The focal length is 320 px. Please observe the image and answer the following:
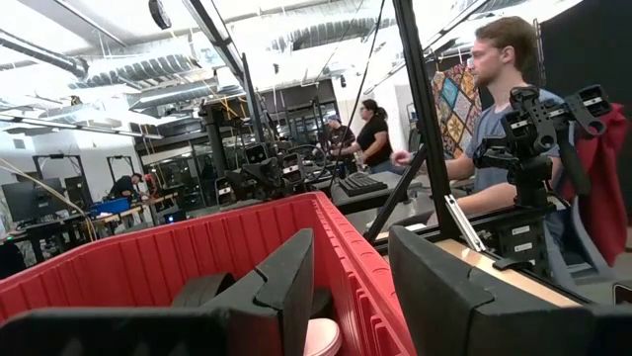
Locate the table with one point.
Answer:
(381, 206)

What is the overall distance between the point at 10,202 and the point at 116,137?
2317 millimetres

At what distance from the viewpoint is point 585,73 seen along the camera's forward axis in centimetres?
230.1

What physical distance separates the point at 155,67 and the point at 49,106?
59.43 inches

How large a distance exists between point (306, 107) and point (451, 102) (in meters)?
2.54

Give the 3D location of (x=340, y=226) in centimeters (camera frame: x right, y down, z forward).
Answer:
(2.1, 4.5, 31.7)

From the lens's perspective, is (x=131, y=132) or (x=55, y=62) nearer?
(x=55, y=62)

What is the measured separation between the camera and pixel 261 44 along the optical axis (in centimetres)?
410.3

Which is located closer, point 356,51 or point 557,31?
point 557,31

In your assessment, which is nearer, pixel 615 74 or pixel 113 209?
pixel 615 74

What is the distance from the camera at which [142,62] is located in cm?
387.0

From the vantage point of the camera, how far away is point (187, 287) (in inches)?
21.92

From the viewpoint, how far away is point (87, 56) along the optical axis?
379.8cm

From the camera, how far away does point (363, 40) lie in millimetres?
4449

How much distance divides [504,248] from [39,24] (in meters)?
4.38

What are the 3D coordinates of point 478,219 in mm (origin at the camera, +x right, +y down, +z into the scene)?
(415, 99, 827)

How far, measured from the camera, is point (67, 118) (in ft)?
14.77

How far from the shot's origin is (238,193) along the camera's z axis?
61.3 centimetres
